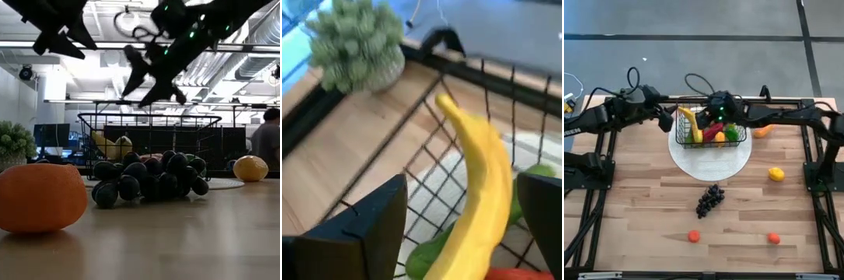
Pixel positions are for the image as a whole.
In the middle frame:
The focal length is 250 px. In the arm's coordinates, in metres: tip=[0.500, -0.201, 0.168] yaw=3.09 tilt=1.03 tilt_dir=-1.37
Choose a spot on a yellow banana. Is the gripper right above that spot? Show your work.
Yellow banana: at (486, 179)
Going straight down, the gripper lands at: (519, 256)
Gap right in the picture ≈ -0.007 m
Gap up in the picture ≈ 0.046 m
Picture right, in the arm's axes = (cos(yaw), sin(yaw)) = (cos(3.09), sin(3.09)) = (-0.999, 0.052)
Picture up, in the arm's axes = (-sin(yaw), cos(yaw)) = (-0.052, -0.999)
Move = gap right × picture right + gap up × picture up = -0.007 × (-0.999, 0.052) + 0.046 × (-0.052, -0.999) = (0.005, -0.046) m
Target = tip + move = (0.500, -0.201) + (0.005, -0.046) = (0.505, -0.247) m
Distance to move = √(0.005² + (-0.046)²) = 0.046 m
Lined up (within 0.02 m)? 0.046 ≥ 0.02, so no
